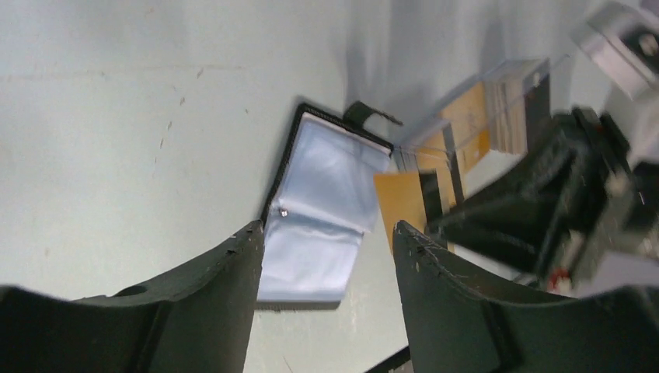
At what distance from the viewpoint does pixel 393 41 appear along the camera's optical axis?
0.886 ft

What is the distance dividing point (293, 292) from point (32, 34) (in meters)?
0.223

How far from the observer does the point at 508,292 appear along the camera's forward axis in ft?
0.231

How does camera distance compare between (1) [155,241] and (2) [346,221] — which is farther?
(2) [346,221]

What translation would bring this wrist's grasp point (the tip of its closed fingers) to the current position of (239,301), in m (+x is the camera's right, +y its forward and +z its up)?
(-0.029, -0.040, -0.018)

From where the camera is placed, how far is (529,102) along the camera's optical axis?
35.3cm

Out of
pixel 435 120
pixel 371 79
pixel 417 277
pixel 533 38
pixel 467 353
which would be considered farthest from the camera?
pixel 533 38

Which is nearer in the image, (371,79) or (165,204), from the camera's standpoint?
(165,204)

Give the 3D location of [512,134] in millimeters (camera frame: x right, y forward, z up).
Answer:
(193, 355, 57)

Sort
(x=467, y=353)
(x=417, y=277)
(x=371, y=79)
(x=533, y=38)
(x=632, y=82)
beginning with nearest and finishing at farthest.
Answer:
1. (x=467, y=353)
2. (x=417, y=277)
3. (x=632, y=82)
4. (x=371, y=79)
5. (x=533, y=38)

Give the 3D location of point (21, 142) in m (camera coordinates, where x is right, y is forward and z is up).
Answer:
(-0.146, 0.155, 0.021)

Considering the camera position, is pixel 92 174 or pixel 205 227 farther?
pixel 205 227

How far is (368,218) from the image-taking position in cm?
29.9

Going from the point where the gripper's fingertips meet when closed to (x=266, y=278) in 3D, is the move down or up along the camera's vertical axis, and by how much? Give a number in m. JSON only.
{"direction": "down", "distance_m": 0.050}

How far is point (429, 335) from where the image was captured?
3.79 inches

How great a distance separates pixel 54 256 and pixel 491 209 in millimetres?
257

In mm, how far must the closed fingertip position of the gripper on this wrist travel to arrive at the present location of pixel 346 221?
133

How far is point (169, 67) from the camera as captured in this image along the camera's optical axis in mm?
183

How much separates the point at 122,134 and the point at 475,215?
0.224m

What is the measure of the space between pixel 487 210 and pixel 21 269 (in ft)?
0.881

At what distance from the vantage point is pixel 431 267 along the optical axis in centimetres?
9.4

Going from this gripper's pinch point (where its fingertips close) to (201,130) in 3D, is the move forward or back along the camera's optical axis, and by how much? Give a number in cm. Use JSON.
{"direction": "forward", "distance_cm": 5.2}

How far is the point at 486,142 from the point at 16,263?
0.400m

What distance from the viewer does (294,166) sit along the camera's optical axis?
239 millimetres

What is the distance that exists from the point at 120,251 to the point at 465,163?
32.3cm

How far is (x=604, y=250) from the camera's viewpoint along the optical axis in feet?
0.596

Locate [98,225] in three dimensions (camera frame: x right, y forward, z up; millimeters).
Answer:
(-128, 182, -21)
